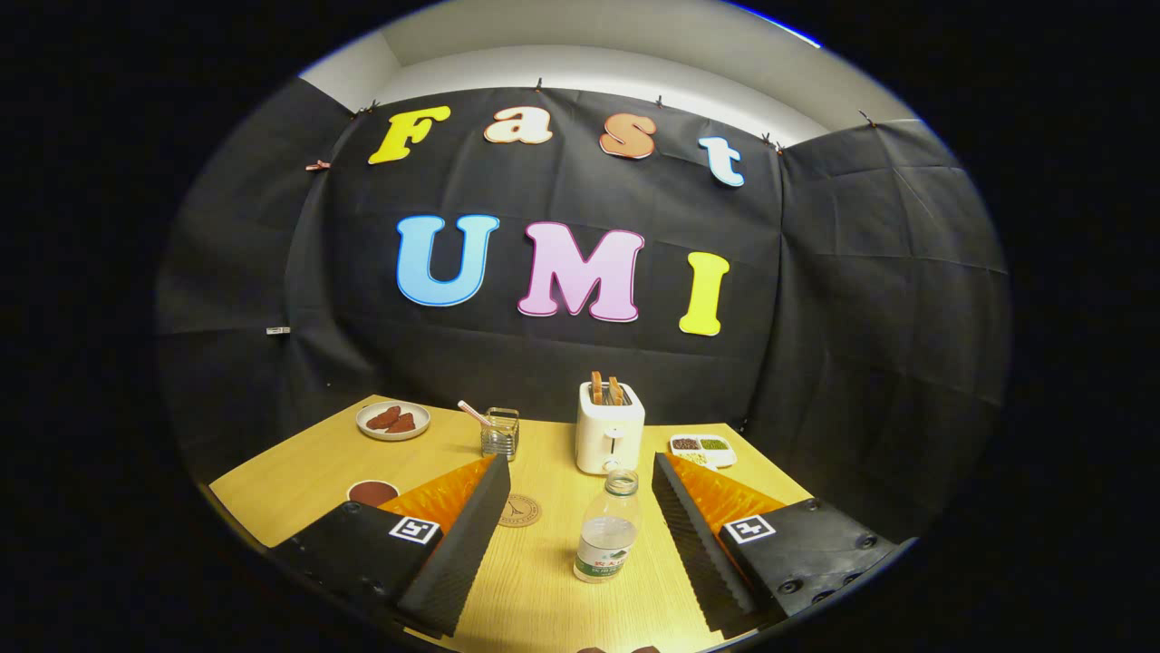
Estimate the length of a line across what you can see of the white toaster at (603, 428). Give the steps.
Actual size ~ 11.8 cm
Edge pixels: (577, 427), (642, 431)
Apparent size = sqrt((642 - 577)**2 + (431 - 427)**2) = 65 px
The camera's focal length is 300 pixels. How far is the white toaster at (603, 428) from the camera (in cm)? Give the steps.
Distance from the camera = focal length * actual size / apparent size = 300 * 11.8 / 65 = 54.5 cm
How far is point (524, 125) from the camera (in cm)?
70.8
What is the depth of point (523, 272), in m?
0.760
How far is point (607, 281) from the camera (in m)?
0.793
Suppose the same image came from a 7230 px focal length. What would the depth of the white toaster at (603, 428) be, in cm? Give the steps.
Distance from the camera = focal length * actual size / apparent size = 7230 * 11.8 / 65 = 1312.5 cm
